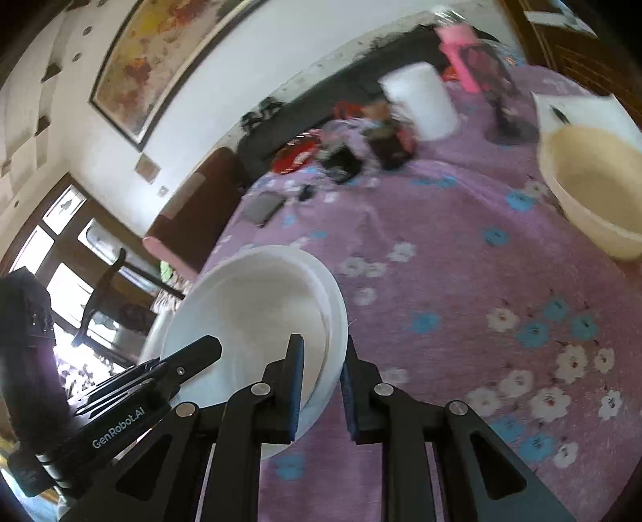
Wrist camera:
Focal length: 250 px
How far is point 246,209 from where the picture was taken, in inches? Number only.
22.9

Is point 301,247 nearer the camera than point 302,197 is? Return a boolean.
true

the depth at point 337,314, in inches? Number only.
4.4

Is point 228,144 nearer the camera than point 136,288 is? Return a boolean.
true

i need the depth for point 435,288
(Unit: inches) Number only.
7.0

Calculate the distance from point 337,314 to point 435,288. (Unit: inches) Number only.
4.2

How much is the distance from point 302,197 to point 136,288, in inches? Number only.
125.4

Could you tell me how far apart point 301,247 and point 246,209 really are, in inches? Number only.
12.8

